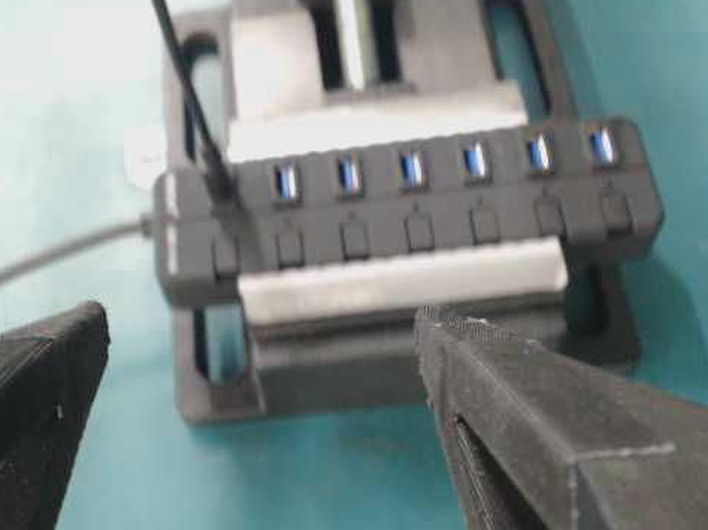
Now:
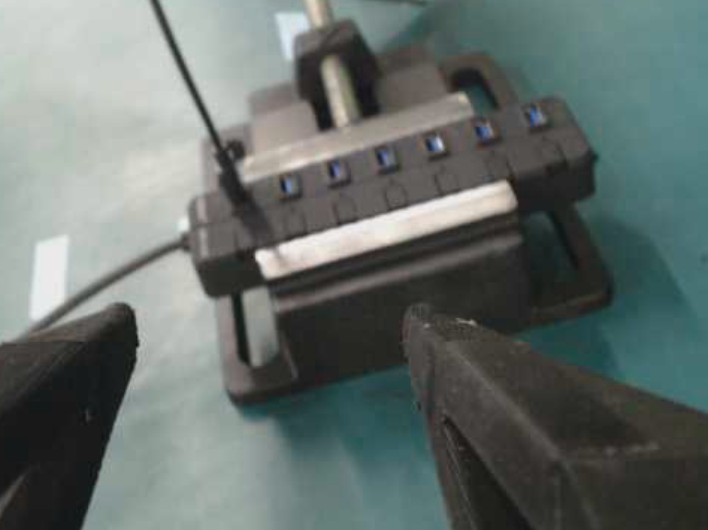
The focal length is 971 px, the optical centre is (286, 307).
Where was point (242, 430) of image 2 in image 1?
[193, 462]
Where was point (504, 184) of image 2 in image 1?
[553, 243]
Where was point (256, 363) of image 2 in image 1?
[215, 377]
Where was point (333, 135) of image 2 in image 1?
[346, 109]
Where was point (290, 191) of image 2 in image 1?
[287, 193]
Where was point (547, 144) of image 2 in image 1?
[612, 193]
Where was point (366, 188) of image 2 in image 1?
[383, 211]
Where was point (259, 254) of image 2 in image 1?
[242, 284]
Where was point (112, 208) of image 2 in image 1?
[43, 95]
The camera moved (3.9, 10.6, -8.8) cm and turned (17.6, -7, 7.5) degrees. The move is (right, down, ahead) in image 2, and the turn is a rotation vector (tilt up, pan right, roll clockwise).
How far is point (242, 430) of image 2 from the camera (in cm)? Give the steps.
Match in image 1: (193, 462)
Lens distortion: small
Corrected for the turn = (193, 462) rotated by (-17.6, 7, -7.5) degrees = (353, 797)
Parallax in y = 797 - 430 = 367 px
Pixels from centre = 797 - 307 = 490 px
Depth = (focal length · move down - pixels from centre · move ahead) / parallax = (971 · 10.6 - 490 · (-8.8)) / 367 = (10292.6 - (-4312)) / 367 = 14604.6 / 367 = 39.8 cm
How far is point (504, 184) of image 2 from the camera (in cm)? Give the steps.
Match in image 1: (553, 243)
Lens distortion: small
Corrected for the turn = (553, 243) rotated by (-17.6, 7, -7.5) degrees = (703, 504)
Parallax in y = 504 - 184 = 320 px
Pixels from centre = 504 - 307 = 197 px
Depth = (focal length · move down - pixels from centre · move ahead) / parallax = (971 · 10.6 - 197 · (-8.8)) / 320 = (10292.6 - (-1733.6)) / 320 = 12026.2 / 320 = 37.6 cm
